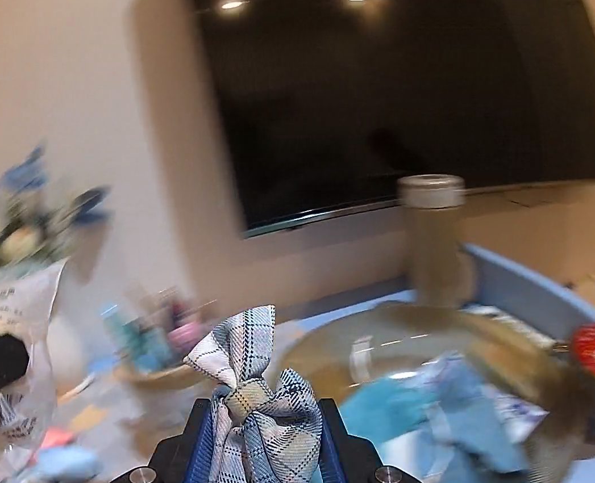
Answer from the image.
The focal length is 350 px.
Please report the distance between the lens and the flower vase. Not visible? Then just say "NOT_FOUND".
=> 35.4 centimeters
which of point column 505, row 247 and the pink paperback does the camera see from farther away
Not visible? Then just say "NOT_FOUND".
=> NOT_FOUND
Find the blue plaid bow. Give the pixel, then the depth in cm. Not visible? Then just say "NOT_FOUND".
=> column 257, row 428, 9.2 centimeters
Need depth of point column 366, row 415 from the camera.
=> 25.2 centimeters
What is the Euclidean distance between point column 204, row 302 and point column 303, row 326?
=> 16.3 centimeters
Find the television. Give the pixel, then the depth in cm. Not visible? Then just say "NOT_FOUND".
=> column 400, row 65, 43.1 centimeters
